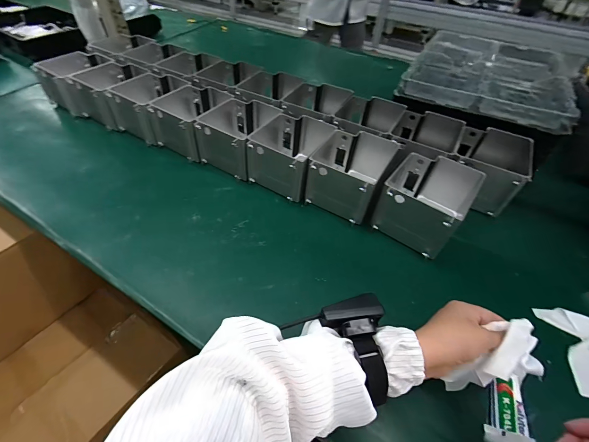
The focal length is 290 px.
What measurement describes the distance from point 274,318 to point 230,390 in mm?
182

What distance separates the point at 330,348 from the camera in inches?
11.51

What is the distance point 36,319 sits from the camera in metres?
0.780

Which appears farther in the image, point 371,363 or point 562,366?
point 562,366

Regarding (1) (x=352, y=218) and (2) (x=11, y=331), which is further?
(2) (x=11, y=331)

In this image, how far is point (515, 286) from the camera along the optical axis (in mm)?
521

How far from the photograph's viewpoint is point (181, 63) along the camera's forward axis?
2.629 feet

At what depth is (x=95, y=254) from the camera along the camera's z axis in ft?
1.560

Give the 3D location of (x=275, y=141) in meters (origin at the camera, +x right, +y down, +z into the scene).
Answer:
(-0.046, -0.187, 0.664)

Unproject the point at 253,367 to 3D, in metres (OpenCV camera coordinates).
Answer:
(-0.036, 0.125, 0.250)

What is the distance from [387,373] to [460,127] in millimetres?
554

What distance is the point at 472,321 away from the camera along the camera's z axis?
0.332 m

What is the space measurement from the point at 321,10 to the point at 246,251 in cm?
183.9

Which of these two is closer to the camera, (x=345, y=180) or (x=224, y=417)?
(x=224, y=417)

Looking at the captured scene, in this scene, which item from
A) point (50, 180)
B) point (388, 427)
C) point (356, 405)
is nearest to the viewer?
point (356, 405)

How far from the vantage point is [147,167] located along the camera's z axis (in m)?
0.633

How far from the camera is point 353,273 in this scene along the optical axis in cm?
48.7

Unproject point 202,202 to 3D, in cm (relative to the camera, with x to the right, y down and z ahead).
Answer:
(-18.7, -3.9, 57.7)

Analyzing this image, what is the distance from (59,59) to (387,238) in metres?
0.930

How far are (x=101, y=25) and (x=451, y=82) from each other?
1.114 meters

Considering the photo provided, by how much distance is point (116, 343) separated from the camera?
0.772m

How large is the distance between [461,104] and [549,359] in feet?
1.694

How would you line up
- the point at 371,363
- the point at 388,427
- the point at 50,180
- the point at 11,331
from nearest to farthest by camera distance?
the point at 371,363 → the point at 388,427 → the point at 50,180 → the point at 11,331
